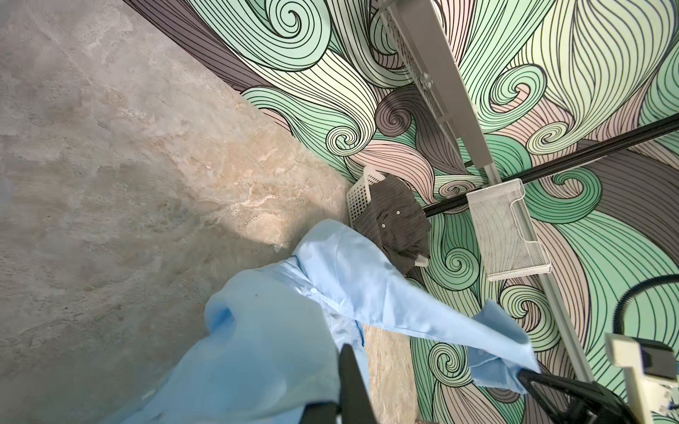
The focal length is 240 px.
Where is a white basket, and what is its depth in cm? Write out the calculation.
Location: (512, 257)
Opposite edges: (495, 184), (520, 276)
Span in the image = √((520 − 495)² + (276 − 184)²) = 95 px
Real span ≈ 27.2 cm
Depth = focal length × real span / span in the image = 240 × 27.2 / 95 = 68.7 cm
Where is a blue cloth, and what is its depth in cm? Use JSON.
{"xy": [366, 292], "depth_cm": 32.2}
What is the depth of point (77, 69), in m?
0.32
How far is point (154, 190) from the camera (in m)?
0.35
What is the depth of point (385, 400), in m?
0.60
